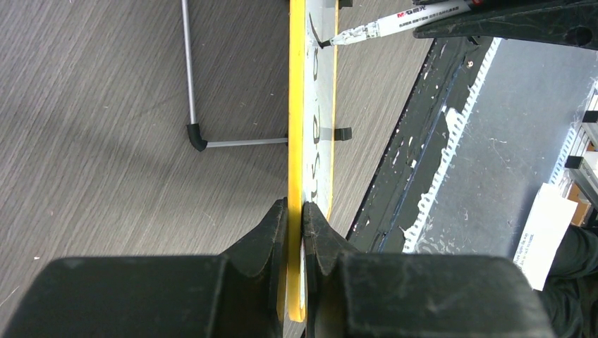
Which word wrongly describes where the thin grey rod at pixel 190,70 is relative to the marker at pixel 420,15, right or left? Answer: Right
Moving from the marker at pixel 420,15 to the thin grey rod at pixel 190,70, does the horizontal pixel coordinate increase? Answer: No
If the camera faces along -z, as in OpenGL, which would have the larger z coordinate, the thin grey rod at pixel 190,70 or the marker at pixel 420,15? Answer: The marker
